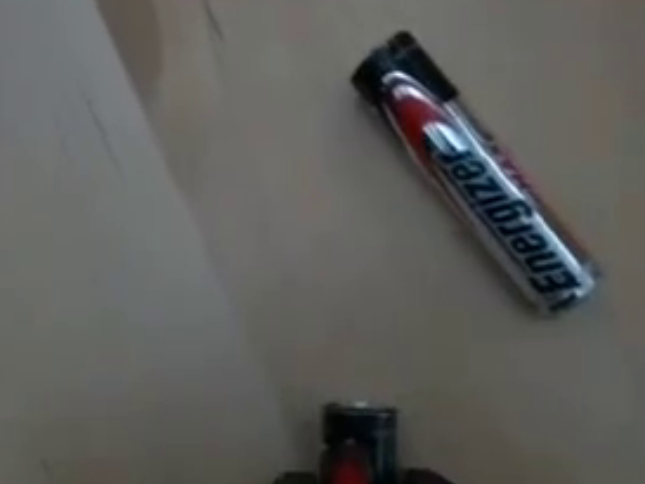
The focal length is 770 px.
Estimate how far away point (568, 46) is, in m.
0.097
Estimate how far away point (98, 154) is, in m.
0.102
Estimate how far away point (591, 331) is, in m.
0.098
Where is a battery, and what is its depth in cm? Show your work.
Location: (402, 83)
Edge pixels: (374, 49), (578, 301)
Apparent size = sqrt((578 - 374)^2 + (301 - 49)^2) = 324 px
True size: about 4.0 cm
Depth = focal length * true size / apparent size = 770 * 4.0 / 324 = 9.5 cm
